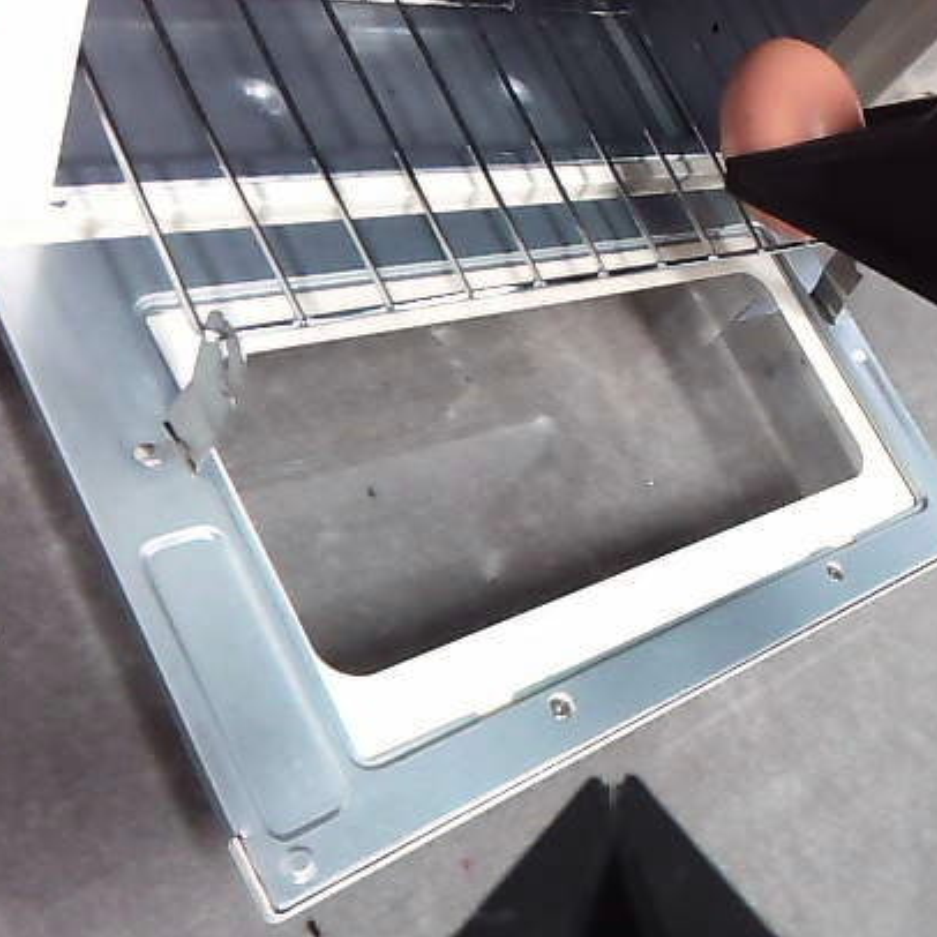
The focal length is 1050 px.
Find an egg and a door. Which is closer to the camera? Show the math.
Egg: at (785, 102), depth ≈ 32.9 cm
Door: at (275, 693), depth ≈ 22.6 cm
Depths: 22.6 < 32.9
Closer to the camera: door
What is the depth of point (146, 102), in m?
0.291
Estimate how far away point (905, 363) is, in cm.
49.8
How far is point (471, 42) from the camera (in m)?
0.387
